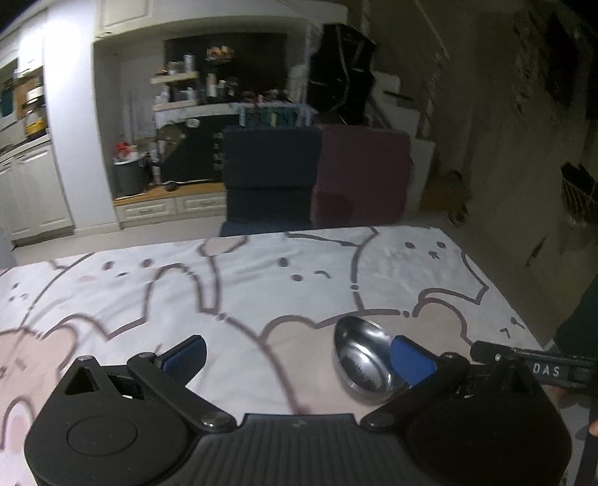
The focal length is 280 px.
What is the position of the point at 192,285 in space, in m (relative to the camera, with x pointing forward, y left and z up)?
(0.434, 0.173, -0.021)

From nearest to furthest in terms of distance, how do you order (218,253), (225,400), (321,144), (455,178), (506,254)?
(225,400) → (218,253) → (321,144) → (506,254) → (455,178)

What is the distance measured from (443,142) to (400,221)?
44.71 inches

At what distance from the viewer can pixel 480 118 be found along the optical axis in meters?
2.086

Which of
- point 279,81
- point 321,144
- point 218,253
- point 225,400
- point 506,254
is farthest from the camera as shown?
point 506,254

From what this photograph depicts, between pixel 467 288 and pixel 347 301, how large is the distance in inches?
9.95

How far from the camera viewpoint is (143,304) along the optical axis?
0.395 m

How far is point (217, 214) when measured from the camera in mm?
2062

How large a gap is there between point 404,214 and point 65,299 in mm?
2485

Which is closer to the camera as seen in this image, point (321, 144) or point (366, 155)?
point (321, 144)

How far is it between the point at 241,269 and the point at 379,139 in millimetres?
1705

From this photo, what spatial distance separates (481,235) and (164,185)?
9.259ft

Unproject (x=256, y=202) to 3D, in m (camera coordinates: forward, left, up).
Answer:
(1.156, 0.180, 0.301)

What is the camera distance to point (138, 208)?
6.062 feet

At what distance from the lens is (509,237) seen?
205.0 centimetres

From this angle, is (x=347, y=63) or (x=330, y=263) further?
(x=347, y=63)

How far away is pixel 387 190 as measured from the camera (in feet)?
6.660

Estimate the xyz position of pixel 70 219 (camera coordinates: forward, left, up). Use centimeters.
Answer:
(171.7, 189.1, 44.9)

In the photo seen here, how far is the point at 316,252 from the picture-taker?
52.5 cm

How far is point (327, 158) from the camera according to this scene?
169.2 centimetres

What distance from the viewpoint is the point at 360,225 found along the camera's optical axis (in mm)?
2123

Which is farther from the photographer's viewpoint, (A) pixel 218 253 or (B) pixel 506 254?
(B) pixel 506 254

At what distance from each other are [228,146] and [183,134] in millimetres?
1025
